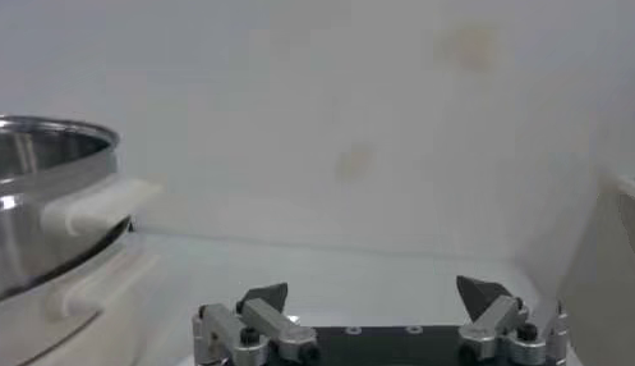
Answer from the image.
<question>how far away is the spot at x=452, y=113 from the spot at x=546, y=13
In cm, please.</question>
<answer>17.4 cm</answer>
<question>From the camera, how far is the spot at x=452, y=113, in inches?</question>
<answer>23.2 in</answer>
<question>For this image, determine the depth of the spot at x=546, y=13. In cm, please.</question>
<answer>53.1 cm</answer>
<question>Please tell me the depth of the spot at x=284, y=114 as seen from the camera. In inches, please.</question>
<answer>24.6 in</answer>
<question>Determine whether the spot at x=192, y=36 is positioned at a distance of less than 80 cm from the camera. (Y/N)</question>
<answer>Y</answer>
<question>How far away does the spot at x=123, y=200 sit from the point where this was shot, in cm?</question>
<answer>32.8 cm</answer>
